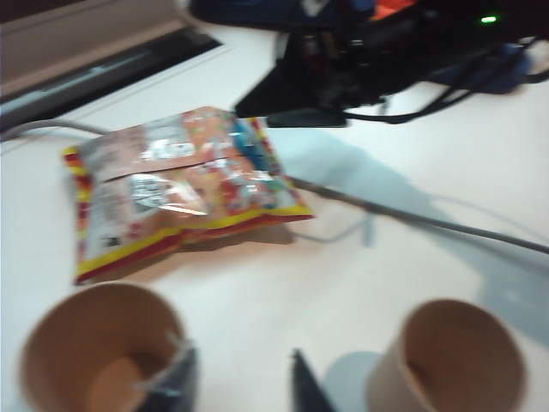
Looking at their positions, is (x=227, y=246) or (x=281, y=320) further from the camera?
(x=227, y=246)

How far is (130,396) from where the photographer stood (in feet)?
0.842

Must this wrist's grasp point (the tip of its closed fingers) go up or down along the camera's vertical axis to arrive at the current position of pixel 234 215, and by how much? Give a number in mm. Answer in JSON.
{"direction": "up", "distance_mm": 31}

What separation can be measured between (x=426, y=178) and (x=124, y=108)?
34.6 cm

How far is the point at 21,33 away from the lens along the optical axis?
16.55 inches

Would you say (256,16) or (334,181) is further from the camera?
(256,16)

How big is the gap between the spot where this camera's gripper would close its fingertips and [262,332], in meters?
0.217

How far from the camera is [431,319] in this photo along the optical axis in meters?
0.249

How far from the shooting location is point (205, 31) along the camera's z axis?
22.05 inches

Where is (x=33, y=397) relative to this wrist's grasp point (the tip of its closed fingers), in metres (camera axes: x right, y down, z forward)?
(-0.102, 0.048, 0.080)

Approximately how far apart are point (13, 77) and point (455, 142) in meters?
0.523

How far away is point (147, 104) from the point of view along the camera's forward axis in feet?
1.464

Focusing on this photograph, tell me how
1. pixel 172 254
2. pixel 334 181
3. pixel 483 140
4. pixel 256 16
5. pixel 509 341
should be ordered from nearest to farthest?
pixel 509 341 → pixel 172 254 → pixel 334 181 → pixel 483 140 → pixel 256 16

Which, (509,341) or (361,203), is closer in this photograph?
(509,341)

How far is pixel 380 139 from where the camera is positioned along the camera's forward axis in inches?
18.45

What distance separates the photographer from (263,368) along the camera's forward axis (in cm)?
28.8

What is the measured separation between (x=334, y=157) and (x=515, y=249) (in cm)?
20.7

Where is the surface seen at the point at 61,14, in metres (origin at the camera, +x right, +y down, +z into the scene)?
(-0.250, -0.219, 0.443)

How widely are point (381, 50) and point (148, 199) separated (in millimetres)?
202

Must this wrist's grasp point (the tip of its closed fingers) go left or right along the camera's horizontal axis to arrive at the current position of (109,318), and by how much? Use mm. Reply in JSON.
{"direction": "left", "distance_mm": 92}

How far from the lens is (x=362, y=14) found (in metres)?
0.576

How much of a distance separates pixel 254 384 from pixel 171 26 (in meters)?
0.492

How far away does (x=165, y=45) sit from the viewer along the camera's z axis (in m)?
0.524

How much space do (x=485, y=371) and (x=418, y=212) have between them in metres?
0.189

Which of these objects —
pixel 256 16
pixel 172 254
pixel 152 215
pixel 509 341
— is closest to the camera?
pixel 509 341

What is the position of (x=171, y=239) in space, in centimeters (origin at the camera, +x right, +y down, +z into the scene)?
(-8.6, 2.6, 30.6)

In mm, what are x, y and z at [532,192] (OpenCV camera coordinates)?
(287, -16, 449)
